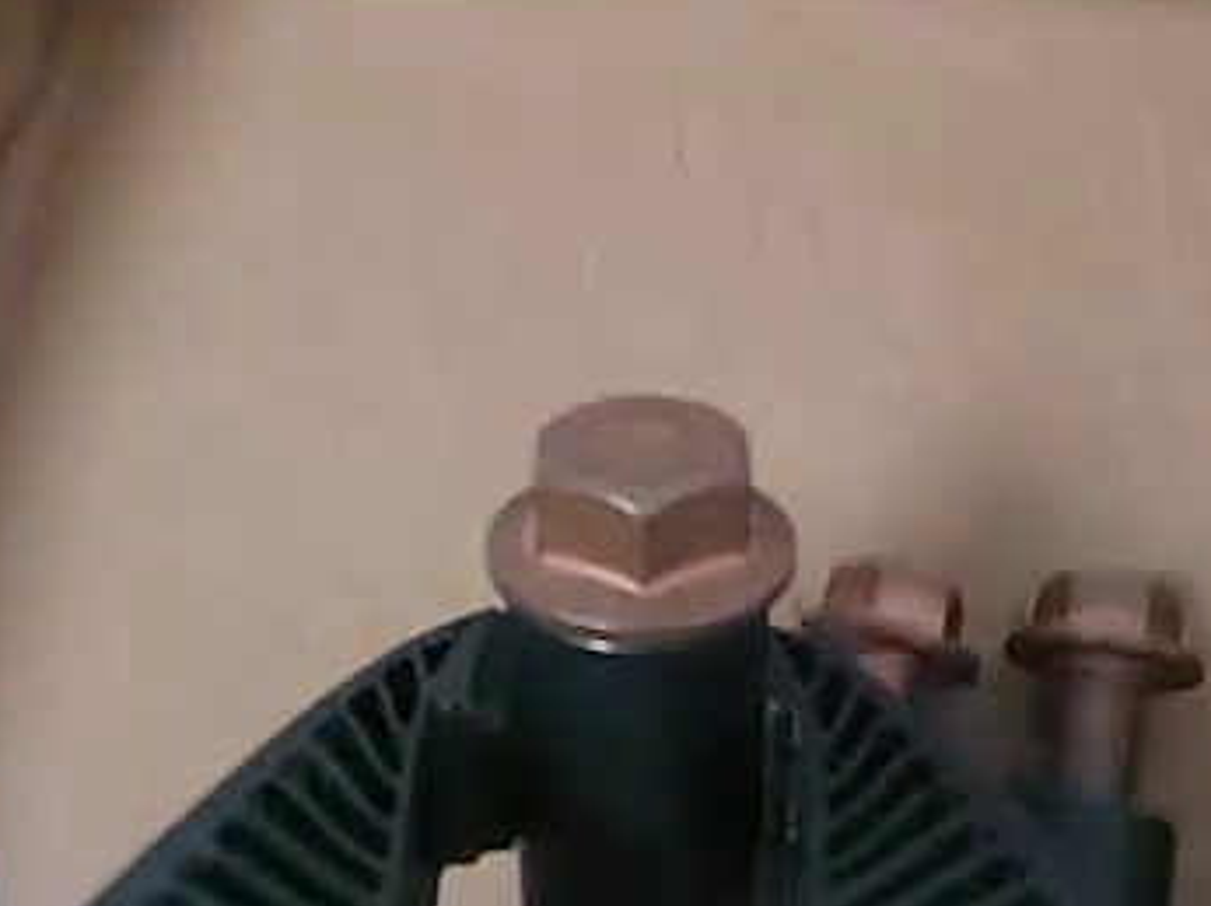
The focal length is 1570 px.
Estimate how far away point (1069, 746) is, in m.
0.174
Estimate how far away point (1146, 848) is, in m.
0.169
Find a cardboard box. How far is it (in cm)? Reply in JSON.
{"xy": [243, 36], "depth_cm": 23.6}
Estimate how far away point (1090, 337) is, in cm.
21.0
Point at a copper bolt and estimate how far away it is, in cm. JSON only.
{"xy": [1097, 645], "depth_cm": 17.5}
